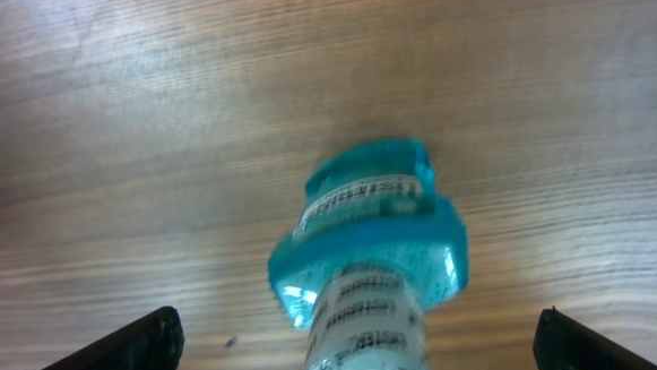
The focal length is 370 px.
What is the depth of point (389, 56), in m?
0.22
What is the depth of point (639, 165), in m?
0.24
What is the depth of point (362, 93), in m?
0.23
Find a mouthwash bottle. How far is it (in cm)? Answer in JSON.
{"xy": [368, 264], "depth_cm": 12.2}
